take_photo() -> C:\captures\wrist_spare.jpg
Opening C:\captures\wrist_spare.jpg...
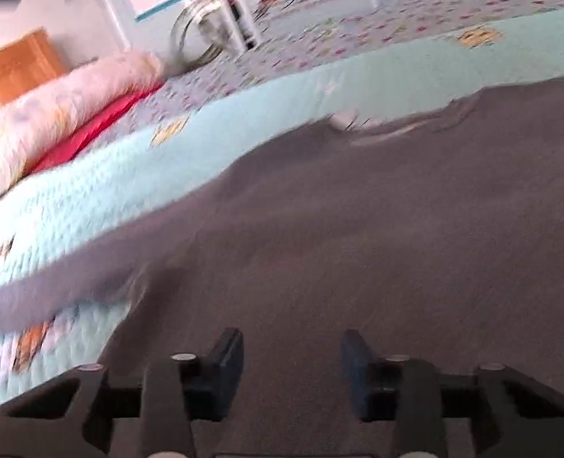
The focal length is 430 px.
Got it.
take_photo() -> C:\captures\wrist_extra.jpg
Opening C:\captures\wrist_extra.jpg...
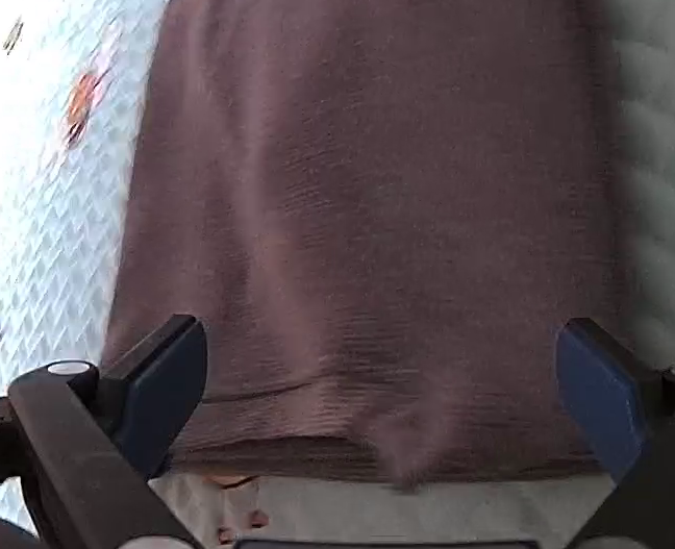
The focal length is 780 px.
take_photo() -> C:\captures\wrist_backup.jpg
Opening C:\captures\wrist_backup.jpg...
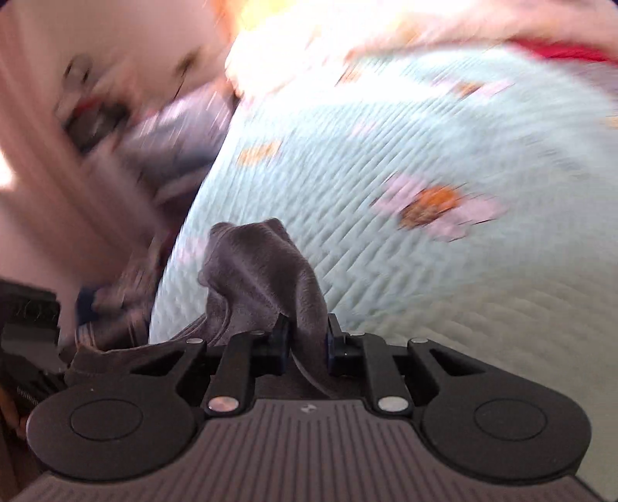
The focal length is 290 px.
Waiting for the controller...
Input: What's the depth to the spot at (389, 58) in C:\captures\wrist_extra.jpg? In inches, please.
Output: 8.7 inches
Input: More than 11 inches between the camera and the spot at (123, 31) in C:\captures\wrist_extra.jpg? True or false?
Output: true
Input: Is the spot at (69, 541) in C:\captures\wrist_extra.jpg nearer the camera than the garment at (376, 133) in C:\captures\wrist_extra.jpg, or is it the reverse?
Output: the spot at (69, 541) in C:\captures\wrist_extra.jpg
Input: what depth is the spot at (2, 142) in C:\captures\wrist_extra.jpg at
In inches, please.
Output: 29.1 inches
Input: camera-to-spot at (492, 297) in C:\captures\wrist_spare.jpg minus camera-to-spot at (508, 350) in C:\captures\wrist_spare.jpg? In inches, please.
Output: 1.0 inches
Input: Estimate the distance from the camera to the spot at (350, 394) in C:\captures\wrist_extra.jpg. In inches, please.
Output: 8.2 inches
